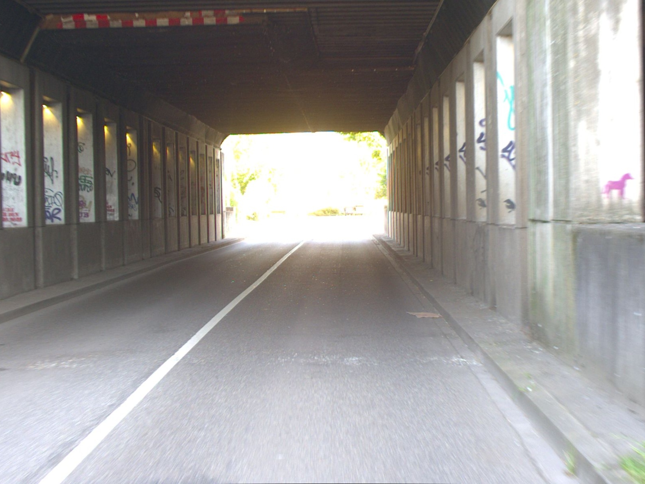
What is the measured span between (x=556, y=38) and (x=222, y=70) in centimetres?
1975

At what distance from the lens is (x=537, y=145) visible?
577 inches

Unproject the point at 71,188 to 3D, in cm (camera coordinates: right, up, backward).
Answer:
(-478, 101, -2639)

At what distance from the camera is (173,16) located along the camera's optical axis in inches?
923

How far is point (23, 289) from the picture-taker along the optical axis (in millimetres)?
21972

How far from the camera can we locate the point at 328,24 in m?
25.5

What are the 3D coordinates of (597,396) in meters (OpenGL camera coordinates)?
(1.99, -1.11, -9.99)

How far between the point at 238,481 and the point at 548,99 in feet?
21.9

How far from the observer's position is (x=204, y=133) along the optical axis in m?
50.1

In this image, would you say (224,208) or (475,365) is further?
(224,208)

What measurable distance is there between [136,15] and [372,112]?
25.8m

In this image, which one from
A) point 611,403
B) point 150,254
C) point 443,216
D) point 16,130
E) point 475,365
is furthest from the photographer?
point 150,254

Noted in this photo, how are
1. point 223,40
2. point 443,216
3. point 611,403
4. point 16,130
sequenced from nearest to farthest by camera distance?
1. point 611,403
2. point 16,130
3. point 223,40
4. point 443,216

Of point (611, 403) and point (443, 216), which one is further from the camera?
point (443, 216)

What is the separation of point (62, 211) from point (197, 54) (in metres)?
3.97

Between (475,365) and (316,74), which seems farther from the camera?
(316,74)

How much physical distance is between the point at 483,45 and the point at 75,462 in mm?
13033

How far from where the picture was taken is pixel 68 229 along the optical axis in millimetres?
25493

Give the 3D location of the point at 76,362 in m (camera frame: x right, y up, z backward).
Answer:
(-2.46, -1.20, -13.85)

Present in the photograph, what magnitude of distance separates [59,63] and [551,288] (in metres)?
14.5

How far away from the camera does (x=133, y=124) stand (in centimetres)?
3357

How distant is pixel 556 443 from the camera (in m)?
9.01

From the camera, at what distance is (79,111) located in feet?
88.6
